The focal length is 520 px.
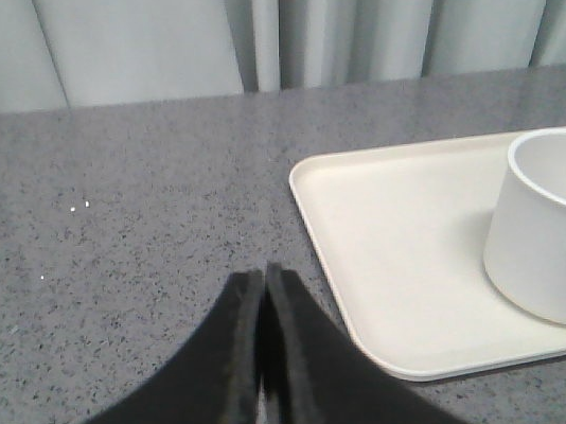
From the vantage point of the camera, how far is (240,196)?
0.427 metres

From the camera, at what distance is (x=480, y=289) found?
34.8cm

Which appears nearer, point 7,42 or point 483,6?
point 7,42

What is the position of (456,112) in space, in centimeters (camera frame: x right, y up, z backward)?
(17.9, 10.3, -54.2)

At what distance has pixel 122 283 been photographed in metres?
0.349

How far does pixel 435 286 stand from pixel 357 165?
14.5cm

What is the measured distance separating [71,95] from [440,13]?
0.432m

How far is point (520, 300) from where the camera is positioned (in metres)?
0.333

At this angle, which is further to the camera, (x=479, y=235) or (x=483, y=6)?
(x=483, y=6)

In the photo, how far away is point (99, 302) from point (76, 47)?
0.297m

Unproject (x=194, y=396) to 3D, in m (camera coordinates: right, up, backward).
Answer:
(-0.011, -0.024, -0.068)

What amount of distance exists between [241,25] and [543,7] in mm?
352

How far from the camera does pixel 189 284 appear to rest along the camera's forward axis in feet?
1.146

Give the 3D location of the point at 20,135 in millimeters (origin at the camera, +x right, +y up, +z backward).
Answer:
(-257, 75, -499)

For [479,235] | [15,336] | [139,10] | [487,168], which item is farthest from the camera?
[139,10]

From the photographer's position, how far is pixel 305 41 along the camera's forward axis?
580 mm

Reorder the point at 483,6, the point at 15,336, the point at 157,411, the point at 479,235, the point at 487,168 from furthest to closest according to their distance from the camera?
the point at 483,6 > the point at 487,168 > the point at 479,235 > the point at 15,336 > the point at 157,411

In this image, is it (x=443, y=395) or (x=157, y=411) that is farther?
(x=443, y=395)

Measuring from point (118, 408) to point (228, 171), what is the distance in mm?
396

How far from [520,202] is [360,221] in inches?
4.93

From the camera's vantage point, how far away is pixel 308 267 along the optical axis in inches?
14.30

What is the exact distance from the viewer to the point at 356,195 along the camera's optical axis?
16.79 inches

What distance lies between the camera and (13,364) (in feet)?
0.981
